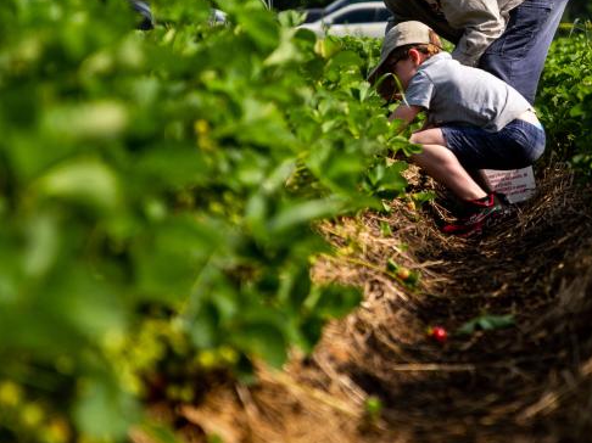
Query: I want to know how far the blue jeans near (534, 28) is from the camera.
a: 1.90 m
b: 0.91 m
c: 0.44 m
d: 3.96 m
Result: d
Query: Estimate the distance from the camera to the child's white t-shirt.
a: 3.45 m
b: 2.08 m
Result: a
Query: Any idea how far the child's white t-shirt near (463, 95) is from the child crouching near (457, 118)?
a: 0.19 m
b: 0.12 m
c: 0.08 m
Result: c
